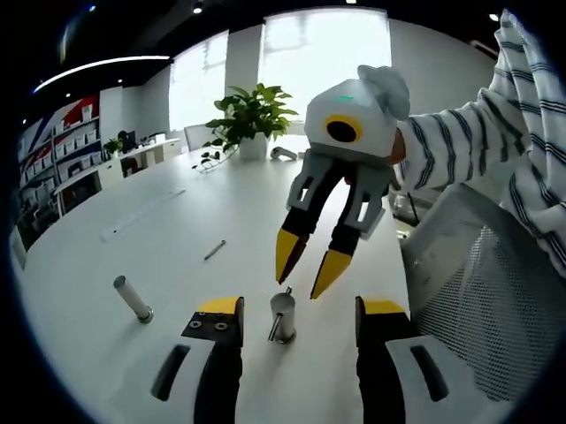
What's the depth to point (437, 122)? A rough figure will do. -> roughly 171 mm
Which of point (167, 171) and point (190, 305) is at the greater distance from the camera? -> point (167, 171)
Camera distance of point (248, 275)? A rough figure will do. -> roughly 239 mm
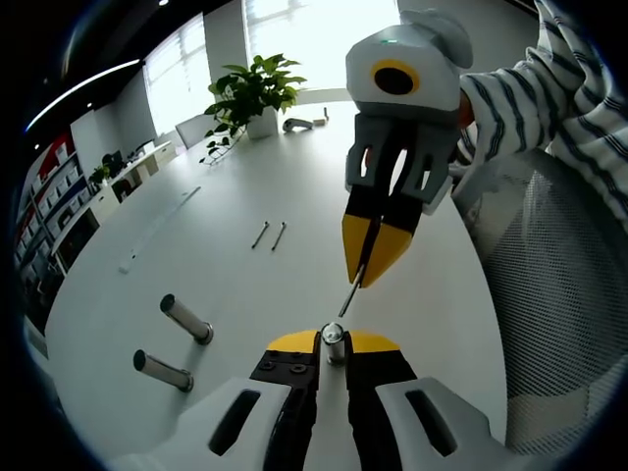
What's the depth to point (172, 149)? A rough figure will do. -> roughly 2201 mm
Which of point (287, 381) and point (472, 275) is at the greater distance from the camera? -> point (472, 275)
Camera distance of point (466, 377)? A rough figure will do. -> roughly 122 mm
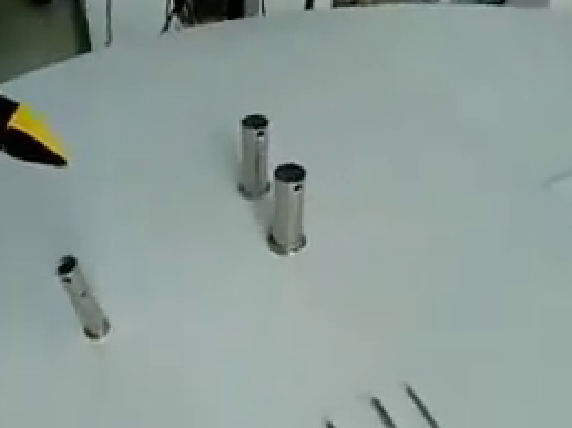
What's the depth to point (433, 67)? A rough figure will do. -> roughly 551 mm
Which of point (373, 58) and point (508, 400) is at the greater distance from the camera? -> point (373, 58)
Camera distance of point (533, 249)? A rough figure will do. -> roughly 335 mm
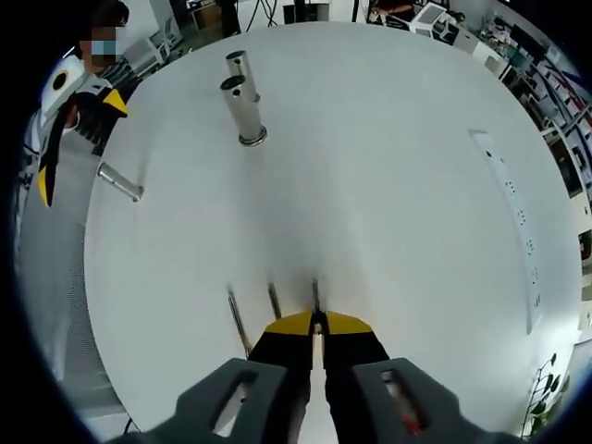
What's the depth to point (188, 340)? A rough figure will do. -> roughly 113 mm
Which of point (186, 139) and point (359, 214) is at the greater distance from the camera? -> point (186, 139)
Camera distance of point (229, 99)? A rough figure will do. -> roughly 109 mm
